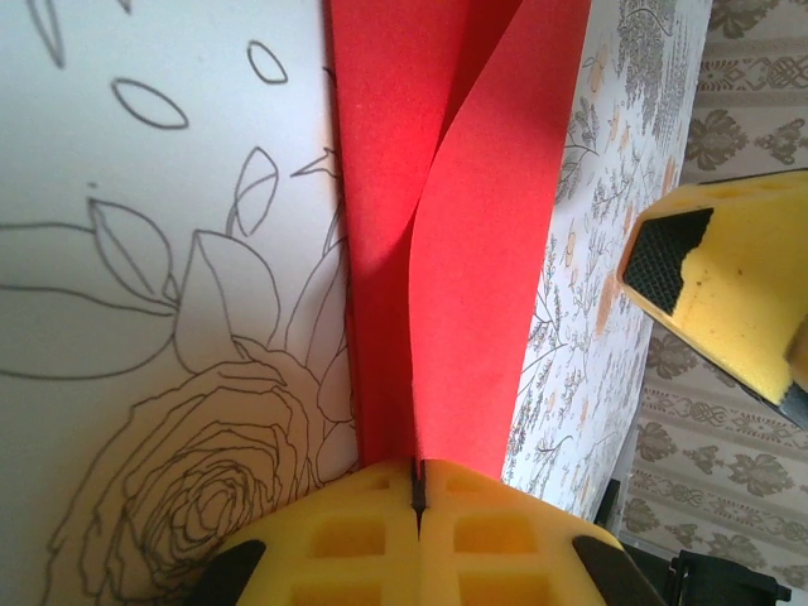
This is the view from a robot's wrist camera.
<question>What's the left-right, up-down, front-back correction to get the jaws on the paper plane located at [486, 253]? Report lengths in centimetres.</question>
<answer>Right 1.5 cm / up 3.4 cm / forward 3.3 cm.</answer>
